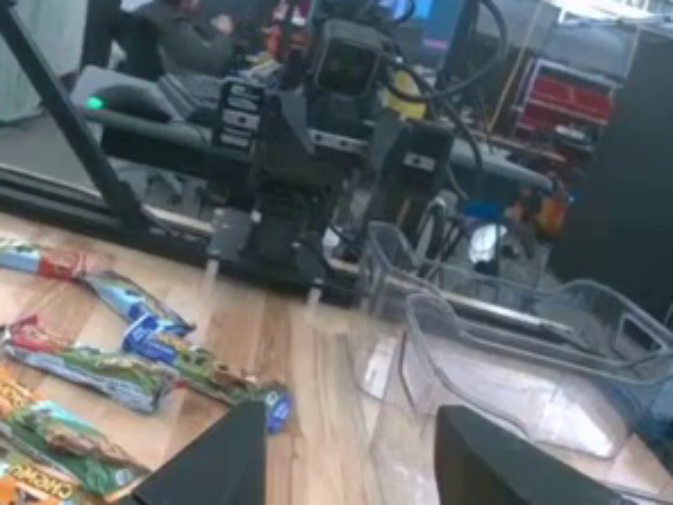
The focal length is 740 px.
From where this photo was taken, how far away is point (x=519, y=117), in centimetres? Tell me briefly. The distance from the camera to point (x=519, y=117) is 524.5 cm.
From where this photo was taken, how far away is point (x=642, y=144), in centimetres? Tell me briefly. The distance from the camera to point (x=642, y=144) is 468.3 cm.
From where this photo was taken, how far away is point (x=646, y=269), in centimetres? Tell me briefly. The distance from the camera to point (x=646, y=269) is 443.9 cm.
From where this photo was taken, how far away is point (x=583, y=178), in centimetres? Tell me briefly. The distance from the camera to point (x=583, y=178) is 517.3 cm.
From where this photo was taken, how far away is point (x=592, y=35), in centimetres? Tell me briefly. The distance from the camera to point (x=592, y=35) is 517.3 cm.
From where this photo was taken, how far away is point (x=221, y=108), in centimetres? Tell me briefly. The distance from the camera to point (x=221, y=108) is 59.9 cm.
